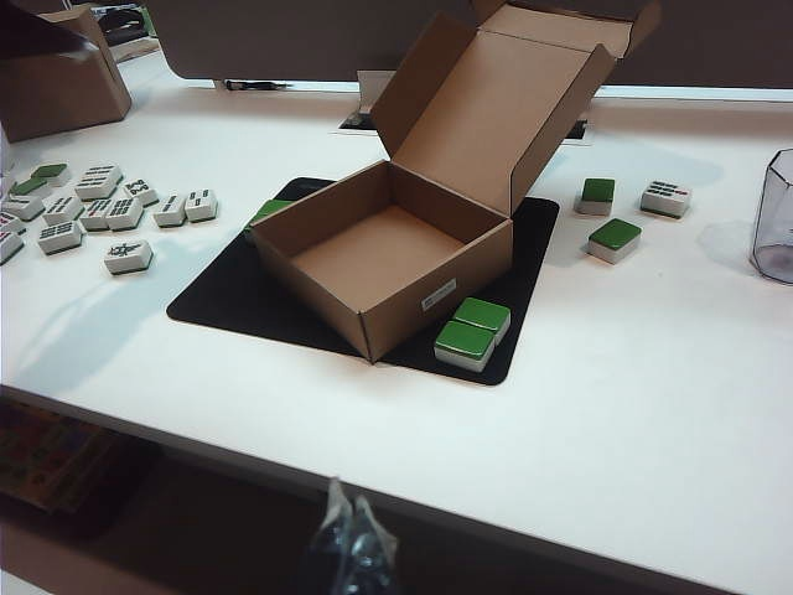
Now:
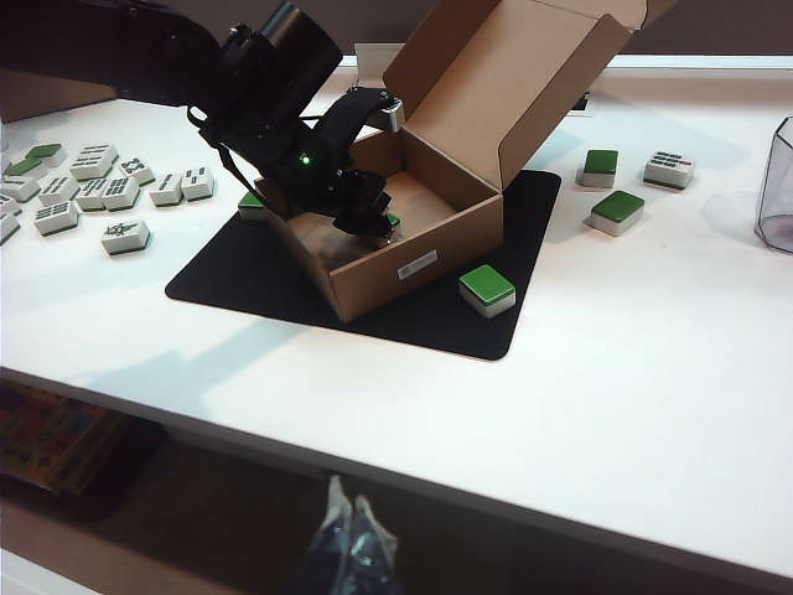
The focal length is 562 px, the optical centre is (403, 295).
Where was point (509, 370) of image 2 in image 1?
[508, 395]
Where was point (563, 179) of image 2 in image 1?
[561, 206]
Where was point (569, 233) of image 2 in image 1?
[568, 260]
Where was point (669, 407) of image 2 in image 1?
[666, 435]
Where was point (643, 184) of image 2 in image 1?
[640, 212]
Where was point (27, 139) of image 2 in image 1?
[34, 159]
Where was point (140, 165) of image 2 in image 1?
[144, 186]
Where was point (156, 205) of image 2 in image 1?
[160, 226]
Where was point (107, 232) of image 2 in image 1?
[110, 252]
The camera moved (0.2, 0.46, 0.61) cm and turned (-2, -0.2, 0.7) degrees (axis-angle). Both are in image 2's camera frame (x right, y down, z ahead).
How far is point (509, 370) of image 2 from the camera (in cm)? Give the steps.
Match in image 1: (508, 395)
Lens distortion: small
Corrected for the turn = (508, 395) rotated by (2, 0.2, -0.7) degrees = (511, 374)
Disparity in y = 374 - 370 = 4 px, too small to triangulate
Estimated depth ~ 45.9 cm
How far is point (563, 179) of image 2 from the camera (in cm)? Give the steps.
Match in image 1: (561, 206)
Lens distortion: small
Corrected for the turn = (561, 206) rotated by (2, 0.2, -0.7) degrees = (563, 184)
Disparity in y = 184 - 179 = 5 px, too small to triangulate
Estimated depth ~ 65.0 cm
